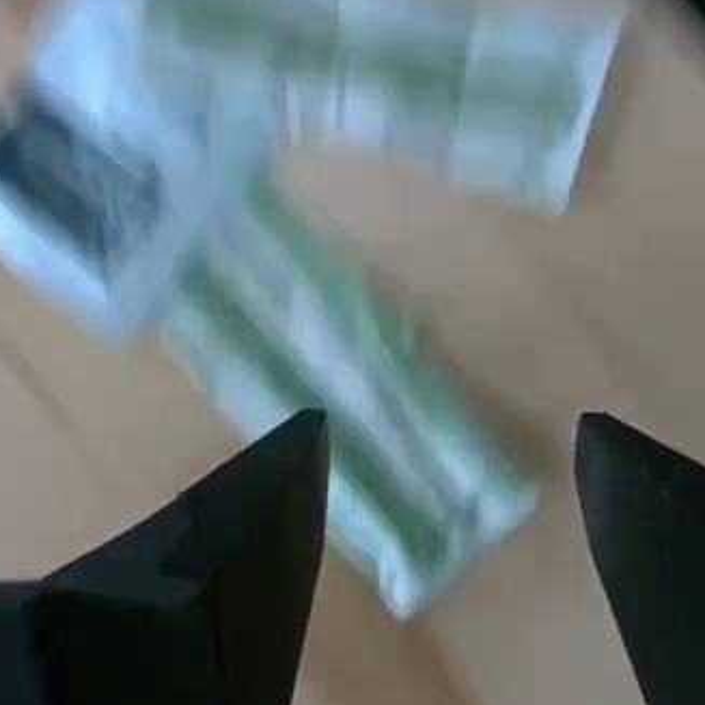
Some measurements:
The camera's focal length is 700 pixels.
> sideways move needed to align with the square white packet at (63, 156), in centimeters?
7.8 centimeters to the left.
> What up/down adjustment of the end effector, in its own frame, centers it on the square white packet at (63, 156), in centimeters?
4.1 centimeters up.
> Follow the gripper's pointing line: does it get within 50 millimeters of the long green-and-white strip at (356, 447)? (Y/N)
Y.
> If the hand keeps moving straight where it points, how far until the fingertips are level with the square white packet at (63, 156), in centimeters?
4.7 centimeters.
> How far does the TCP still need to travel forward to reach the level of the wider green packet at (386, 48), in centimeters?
5.2 centimeters.
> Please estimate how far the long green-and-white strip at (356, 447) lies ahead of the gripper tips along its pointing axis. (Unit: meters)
0.022 meters.
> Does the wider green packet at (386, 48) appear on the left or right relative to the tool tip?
Left.
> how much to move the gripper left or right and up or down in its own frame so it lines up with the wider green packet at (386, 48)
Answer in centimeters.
1.3 centimeters to the left, 6.1 centimeters up.
